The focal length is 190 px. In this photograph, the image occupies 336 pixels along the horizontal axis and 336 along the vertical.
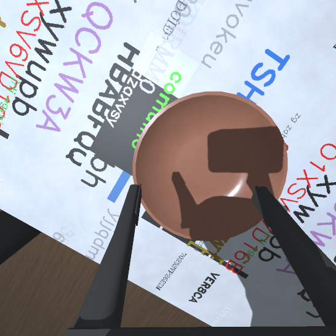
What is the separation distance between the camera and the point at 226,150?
0.198 m

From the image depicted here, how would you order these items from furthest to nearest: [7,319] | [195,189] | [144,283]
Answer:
[7,319], [144,283], [195,189]

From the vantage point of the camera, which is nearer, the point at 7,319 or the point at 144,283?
the point at 144,283

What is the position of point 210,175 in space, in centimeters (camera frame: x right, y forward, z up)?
(4.5, 20.4, -0.8)

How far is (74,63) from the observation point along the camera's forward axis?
0.190 metres

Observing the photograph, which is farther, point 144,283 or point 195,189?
point 144,283

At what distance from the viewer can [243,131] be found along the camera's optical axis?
0.186 meters

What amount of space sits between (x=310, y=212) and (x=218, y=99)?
0.162m

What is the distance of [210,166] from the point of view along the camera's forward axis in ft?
0.663

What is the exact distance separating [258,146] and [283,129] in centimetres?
3.6

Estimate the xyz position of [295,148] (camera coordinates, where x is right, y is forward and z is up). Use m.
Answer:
(0.130, 0.198, 0.020)

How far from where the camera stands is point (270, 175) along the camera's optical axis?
184mm

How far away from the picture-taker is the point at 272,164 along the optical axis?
0.182m

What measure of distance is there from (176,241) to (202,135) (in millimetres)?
127

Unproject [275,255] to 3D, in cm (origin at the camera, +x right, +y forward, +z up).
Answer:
(12.5, 22.5, -10.2)

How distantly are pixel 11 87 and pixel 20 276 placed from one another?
68.54 inches

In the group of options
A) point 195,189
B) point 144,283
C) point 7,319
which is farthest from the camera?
point 7,319

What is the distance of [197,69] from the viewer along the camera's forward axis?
18.6cm

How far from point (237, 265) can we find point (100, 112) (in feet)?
0.763

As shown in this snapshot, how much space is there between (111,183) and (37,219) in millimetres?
103

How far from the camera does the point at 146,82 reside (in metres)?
0.191

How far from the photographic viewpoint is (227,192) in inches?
8.15
